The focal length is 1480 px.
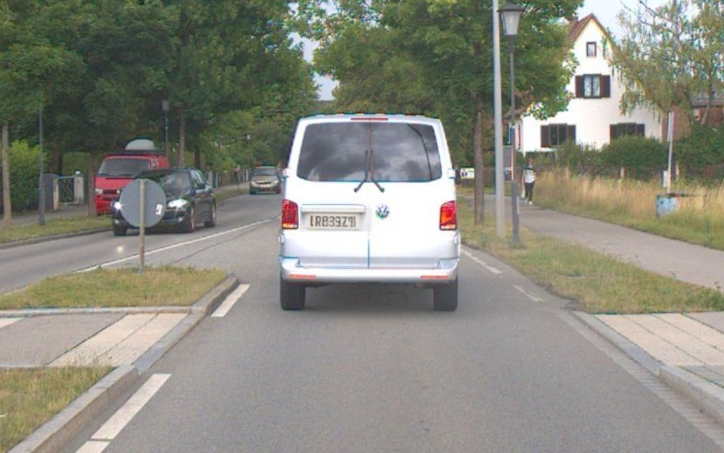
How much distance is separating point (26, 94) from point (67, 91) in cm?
129

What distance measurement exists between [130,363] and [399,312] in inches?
170

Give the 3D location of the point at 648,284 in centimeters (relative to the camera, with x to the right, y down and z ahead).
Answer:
(371, 71, 1910)

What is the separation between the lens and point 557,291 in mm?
17616

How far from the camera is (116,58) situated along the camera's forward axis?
40283 millimetres

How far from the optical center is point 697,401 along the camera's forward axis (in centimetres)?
965

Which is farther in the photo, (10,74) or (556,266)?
(10,74)

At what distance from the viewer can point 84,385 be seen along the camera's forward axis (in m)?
9.53

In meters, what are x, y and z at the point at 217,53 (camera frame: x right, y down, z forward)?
(-5.65, -6.43, 57.54)

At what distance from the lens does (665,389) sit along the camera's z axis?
10107 mm

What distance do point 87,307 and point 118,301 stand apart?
0.35 m

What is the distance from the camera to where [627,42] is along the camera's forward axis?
260 ft

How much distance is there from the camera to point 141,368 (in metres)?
11.0

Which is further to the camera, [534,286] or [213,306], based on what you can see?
[534,286]

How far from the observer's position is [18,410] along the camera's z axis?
8806 millimetres

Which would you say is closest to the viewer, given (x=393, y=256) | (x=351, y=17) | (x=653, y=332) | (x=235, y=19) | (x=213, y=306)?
(x=653, y=332)

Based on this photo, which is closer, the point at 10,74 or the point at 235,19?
the point at 10,74

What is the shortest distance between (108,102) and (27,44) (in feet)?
16.1

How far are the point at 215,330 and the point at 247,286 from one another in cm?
458

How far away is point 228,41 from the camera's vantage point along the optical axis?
5835cm

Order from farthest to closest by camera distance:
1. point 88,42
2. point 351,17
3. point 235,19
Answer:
point 235,19 > point 351,17 > point 88,42

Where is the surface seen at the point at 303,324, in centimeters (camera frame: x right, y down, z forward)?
(-56, 89, 1421)

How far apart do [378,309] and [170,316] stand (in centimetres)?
220
